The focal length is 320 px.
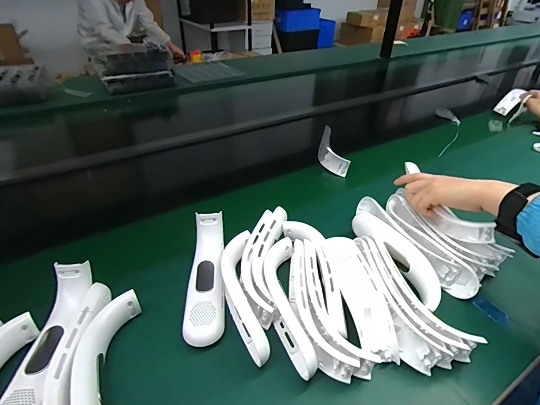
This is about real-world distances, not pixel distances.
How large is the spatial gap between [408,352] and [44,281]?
23.11 inches

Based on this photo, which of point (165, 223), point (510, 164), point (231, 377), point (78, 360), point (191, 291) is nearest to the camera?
point (78, 360)

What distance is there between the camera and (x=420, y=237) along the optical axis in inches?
19.41

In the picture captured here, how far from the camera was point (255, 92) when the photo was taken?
166.7 cm

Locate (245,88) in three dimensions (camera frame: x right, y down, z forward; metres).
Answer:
(-0.123, -0.563, 1.600)

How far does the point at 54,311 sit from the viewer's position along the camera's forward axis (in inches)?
16.12

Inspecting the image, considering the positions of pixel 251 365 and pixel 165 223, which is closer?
pixel 251 365

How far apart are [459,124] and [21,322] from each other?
3.840ft

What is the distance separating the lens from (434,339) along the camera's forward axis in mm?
370

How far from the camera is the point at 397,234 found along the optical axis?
1.621 feet

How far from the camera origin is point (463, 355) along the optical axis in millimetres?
385

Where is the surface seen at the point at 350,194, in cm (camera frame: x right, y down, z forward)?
(17.3, -1.6, 69.3)

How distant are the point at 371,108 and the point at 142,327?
1785 mm

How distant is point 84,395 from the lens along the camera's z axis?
0.314 m

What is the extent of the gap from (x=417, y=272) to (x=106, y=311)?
16.39 inches

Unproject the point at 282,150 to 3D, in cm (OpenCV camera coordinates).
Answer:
(6.7, -27.5, 170.2)

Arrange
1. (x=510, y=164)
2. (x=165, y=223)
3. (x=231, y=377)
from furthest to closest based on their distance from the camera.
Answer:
1. (x=510, y=164)
2. (x=165, y=223)
3. (x=231, y=377)

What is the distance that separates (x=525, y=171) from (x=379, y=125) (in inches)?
45.25

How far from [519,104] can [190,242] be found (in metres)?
1.144

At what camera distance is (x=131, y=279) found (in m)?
0.504

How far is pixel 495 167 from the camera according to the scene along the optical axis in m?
0.829

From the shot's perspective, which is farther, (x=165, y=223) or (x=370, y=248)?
(x=165, y=223)

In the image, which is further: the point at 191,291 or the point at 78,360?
the point at 191,291
